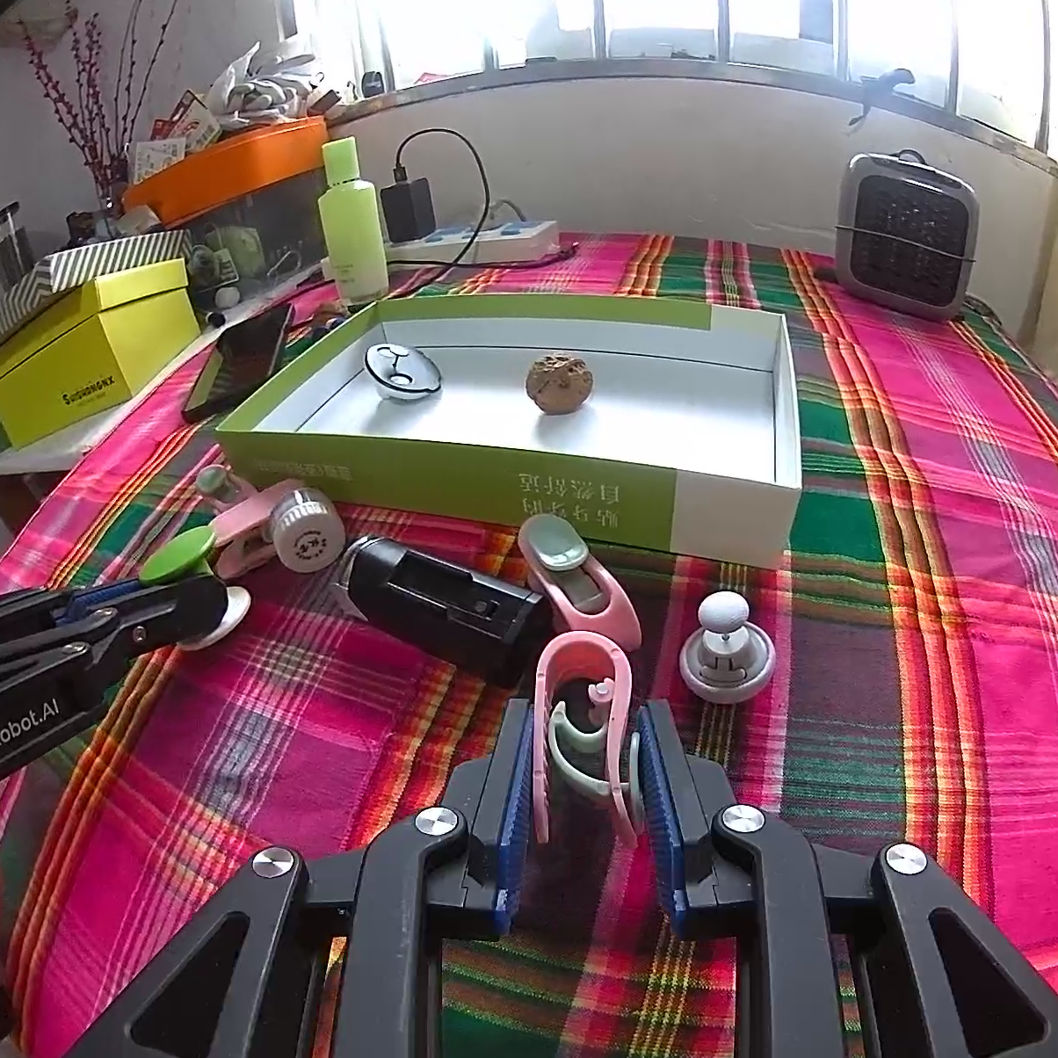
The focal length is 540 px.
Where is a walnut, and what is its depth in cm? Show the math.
Location: (557, 384)
Endpoints: (525, 385), (593, 385)
Apparent size = 593 - 525 = 68 px
Physical size: about 3.0 cm
Distance = focal length * physical size / apparent size = 540 * 3.0 / 68 = 23.8 cm
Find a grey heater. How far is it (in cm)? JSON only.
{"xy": [907, 235], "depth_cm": 29.9}
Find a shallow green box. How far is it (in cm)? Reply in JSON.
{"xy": [445, 481], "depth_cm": 18.3}
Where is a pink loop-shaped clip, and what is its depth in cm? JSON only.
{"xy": [586, 722], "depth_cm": 11.6}
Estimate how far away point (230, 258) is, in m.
0.464
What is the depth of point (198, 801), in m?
0.127
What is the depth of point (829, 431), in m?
0.229
